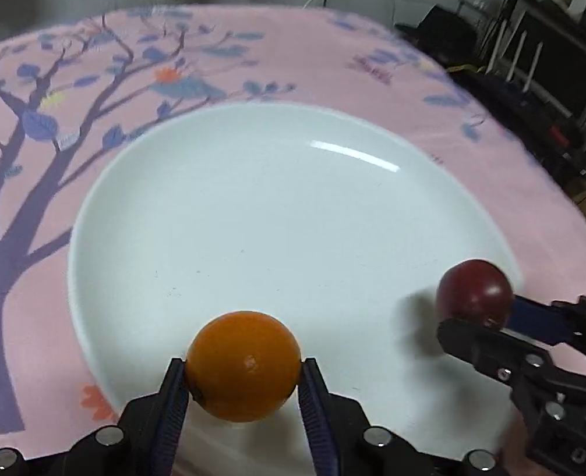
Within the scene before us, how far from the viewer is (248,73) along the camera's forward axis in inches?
13.52

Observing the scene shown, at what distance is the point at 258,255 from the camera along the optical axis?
0.194 metres

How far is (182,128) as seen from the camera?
212 millimetres

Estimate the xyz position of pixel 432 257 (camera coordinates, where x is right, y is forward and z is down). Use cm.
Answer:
(9.4, 22.8, 1.1)

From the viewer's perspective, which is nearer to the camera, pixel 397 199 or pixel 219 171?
pixel 219 171

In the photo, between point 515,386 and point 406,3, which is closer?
point 515,386

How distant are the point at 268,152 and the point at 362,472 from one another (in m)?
0.209

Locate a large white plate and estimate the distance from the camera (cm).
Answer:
(247,212), 21.1 cm

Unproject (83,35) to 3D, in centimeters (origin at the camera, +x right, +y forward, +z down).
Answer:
(-25.2, 34.8, -27.3)

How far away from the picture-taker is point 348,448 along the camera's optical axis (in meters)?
0.070

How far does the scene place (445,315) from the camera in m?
0.166

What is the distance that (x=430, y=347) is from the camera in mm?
183

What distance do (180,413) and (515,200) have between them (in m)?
0.352

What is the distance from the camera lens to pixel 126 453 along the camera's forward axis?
62 mm

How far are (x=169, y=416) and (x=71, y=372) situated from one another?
83 millimetres

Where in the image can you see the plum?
(473, 291)

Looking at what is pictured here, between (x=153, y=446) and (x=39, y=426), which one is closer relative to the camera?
(x=153, y=446)

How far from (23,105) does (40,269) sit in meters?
0.196

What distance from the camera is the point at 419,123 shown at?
356 mm
